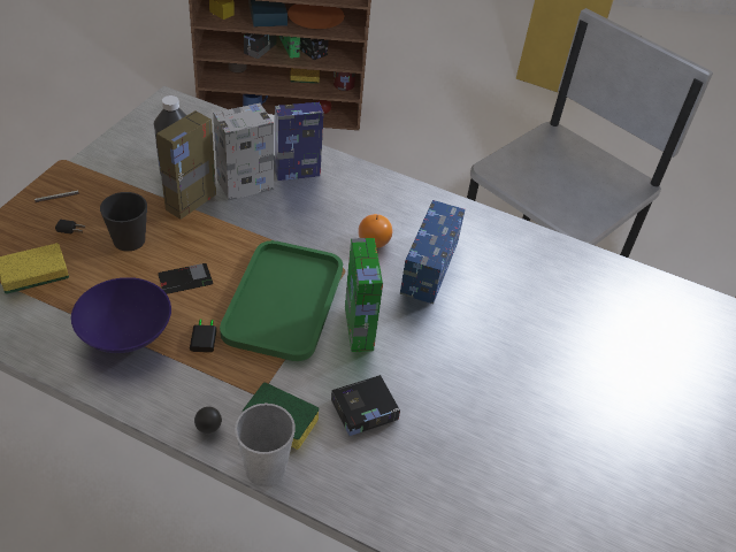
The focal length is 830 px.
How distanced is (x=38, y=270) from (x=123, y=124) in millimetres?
460

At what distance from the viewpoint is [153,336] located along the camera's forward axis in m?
1.329

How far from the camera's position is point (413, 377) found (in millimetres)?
1334

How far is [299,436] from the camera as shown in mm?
1203

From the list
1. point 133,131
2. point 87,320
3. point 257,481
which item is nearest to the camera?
point 257,481

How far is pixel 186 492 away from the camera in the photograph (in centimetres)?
216.3

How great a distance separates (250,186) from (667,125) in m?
1.351

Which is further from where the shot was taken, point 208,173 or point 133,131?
point 133,131

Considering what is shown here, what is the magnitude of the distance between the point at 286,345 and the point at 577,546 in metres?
0.537

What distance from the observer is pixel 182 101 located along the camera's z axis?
180.5cm

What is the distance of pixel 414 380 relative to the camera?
1.331m

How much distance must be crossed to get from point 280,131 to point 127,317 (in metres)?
0.456

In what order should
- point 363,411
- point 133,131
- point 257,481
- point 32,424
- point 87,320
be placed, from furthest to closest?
point 32,424
point 133,131
point 87,320
point 363,411
point 257,481

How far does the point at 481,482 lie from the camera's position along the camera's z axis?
1.211m

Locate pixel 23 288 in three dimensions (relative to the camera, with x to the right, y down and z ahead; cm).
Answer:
(-57.7, 2.0, 139.0)

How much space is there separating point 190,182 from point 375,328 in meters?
0.461

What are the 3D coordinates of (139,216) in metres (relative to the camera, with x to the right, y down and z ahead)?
(-0.391, -0.102, 1.423)

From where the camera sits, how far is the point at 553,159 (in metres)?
2.532

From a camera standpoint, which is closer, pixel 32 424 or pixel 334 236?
pixel 334 236

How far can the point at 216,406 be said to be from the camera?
1265 millimetres

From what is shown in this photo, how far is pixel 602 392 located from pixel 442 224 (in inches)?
15.49

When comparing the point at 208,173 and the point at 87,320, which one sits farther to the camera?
the point at 208,173

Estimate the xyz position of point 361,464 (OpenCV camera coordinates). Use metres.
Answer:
(-0.009, 0.276, 1.216)
